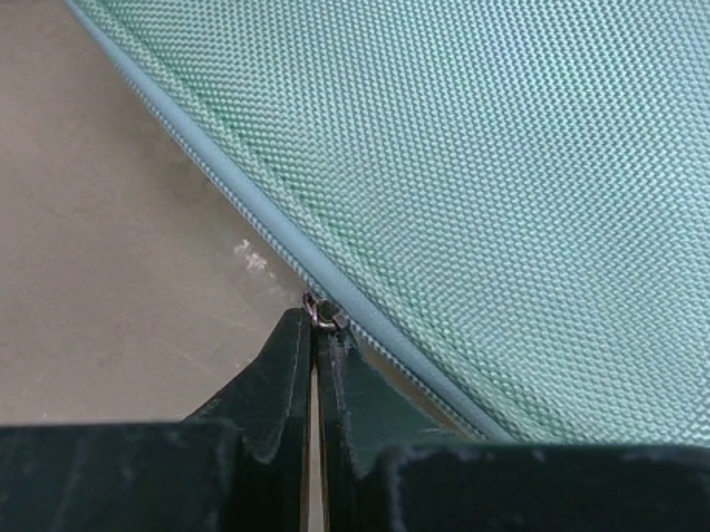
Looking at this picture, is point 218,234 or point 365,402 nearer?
point 365,402

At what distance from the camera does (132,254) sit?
215 mm

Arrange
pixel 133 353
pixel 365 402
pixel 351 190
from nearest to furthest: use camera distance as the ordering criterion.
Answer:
1. pixel 365 402
2. pixel 351 190
3. pixel 133 353

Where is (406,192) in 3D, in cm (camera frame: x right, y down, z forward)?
(1.2, -1.7, 14.2)

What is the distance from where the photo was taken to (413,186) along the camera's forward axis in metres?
0.14

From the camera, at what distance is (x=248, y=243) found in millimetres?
214

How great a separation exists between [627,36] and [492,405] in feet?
0.33

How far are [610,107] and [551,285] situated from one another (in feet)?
0.16

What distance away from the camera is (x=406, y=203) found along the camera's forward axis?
14.2 centimetres

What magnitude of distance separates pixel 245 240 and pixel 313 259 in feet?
0.28

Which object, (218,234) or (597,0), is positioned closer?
(597,0)

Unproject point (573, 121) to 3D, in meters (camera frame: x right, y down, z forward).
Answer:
(0.053, -0.035, 0.151)

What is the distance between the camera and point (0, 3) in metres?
0.24

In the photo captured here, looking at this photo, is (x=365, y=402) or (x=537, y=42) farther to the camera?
(x=537, y=42)

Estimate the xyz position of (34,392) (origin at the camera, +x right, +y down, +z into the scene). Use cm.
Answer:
(-11.1, 4.4, 20.5)

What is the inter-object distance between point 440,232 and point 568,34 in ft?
0.20

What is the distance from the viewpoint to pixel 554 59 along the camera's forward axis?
6.03 inches

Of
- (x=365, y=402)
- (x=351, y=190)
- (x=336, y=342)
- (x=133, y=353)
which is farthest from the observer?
(x=133, y=353)

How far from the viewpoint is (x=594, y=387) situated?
5.42 inches

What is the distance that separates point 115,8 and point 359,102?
0.07 m

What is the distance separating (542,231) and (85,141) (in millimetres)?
172

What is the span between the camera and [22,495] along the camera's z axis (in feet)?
0.10

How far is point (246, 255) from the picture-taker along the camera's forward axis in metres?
0.21
